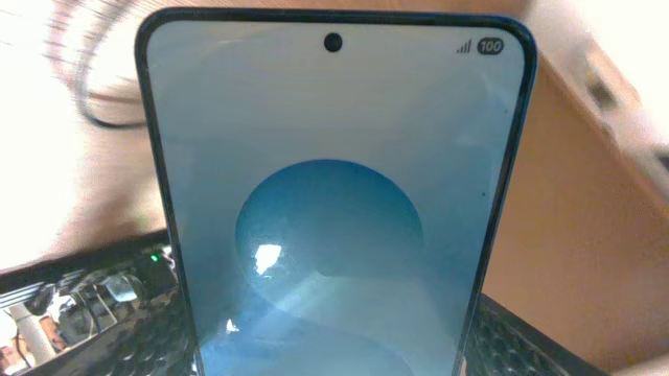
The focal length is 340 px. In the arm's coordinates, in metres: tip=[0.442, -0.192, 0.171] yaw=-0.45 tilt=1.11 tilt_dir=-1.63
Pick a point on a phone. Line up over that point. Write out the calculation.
Phone: pixel (336, 116)
Where the gripper would land: (331, 308)
Gap right in the picture ≈ 0.027 m
Gap up in the picture ≈ 0.034 m
Picture right, in the arm's axes = (cos(yaw), sin(yaw)) = (cos(-0.45), sin(-0.45)) = (0.900, -0.435)
Picture up, in the arm's axes = (-sin(yaw), cos(yaw)) = (0.435, 0.900)
Move = gap right * picture right + gap up * picture up = 0.027 * (0.900, -0.435) + 0.034 * (0.435, 0.900) = (0.039, 0.019) m
Target = tip + move = (0.442, -0.192) + (0.039, 0.019) = (0.481, -0.173) m
Length of the move = sqrt(0.039^2 + 0.019^2) = 0.043 m
Already lined up (within 0.02 m)? 0.043 >= 0.02, so no
